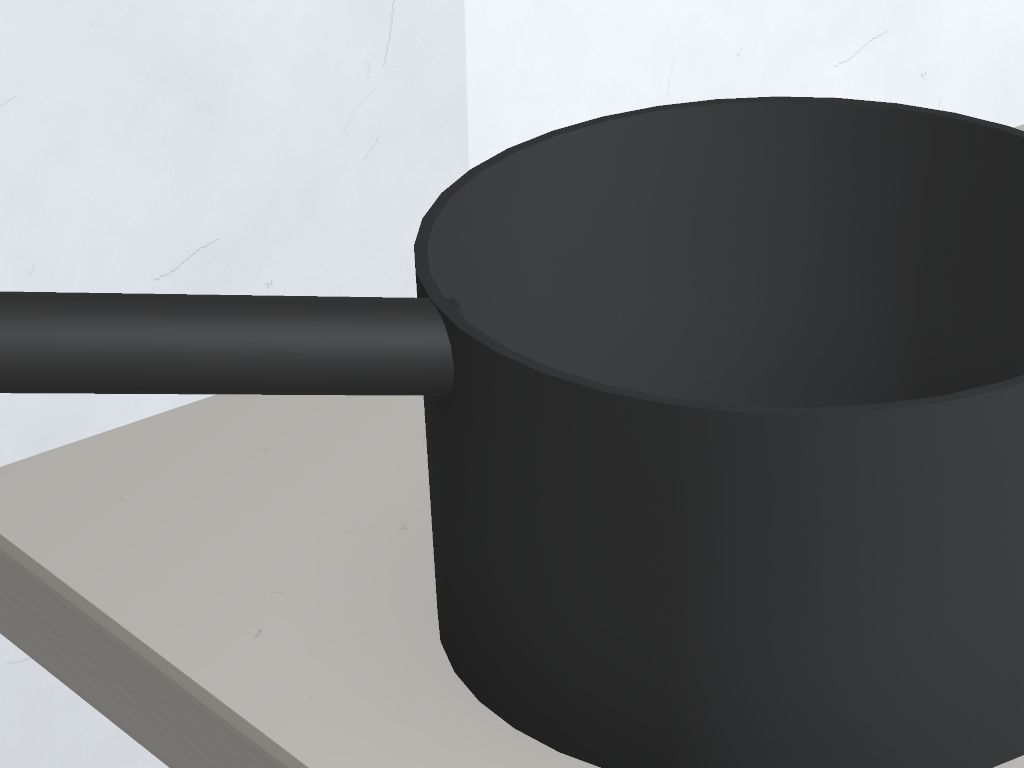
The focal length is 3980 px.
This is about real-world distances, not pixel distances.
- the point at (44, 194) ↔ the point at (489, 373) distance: 0.56 meters
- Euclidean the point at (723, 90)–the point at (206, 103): 0.24 meters
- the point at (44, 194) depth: 1.38 meters
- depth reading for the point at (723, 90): 1.56 meters
